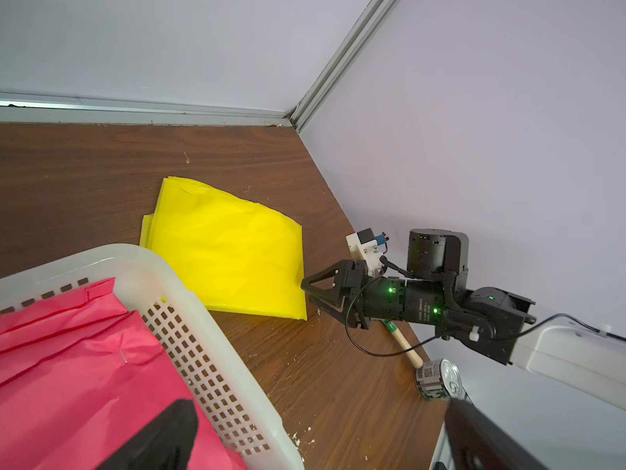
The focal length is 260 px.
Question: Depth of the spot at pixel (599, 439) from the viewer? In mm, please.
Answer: Approximately 475 millimeters

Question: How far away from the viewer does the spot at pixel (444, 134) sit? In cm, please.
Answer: Approximately 49.1 centimeters

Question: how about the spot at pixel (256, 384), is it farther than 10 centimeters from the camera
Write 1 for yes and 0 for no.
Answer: 1

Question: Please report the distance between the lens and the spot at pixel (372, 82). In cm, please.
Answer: Approximately 54.3 centimeters

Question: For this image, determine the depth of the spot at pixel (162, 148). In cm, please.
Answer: Approximately 40.9 centimeters

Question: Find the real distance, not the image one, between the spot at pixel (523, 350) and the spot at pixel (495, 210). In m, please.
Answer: Approximately 0.283 meters

